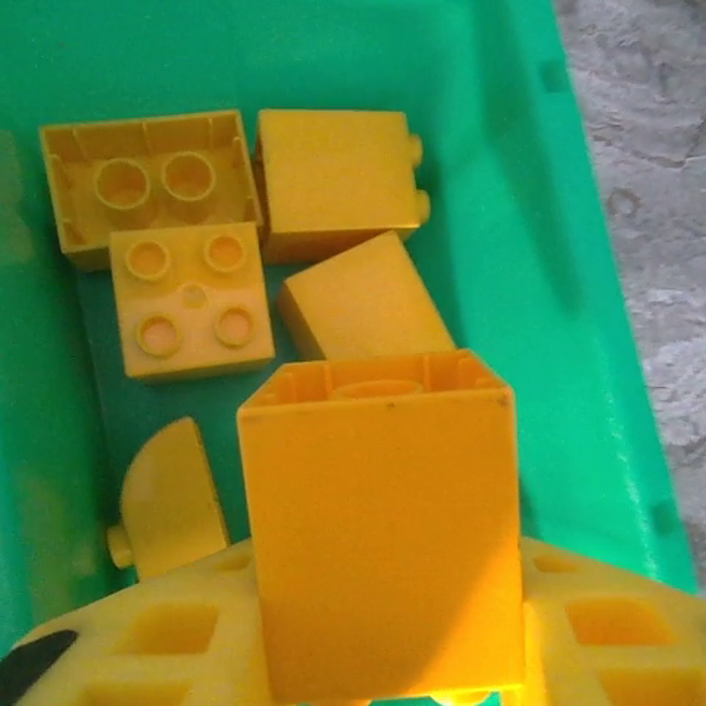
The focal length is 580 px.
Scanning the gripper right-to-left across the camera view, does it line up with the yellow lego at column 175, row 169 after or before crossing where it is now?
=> after
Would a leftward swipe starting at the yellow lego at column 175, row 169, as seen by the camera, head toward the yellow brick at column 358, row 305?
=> no
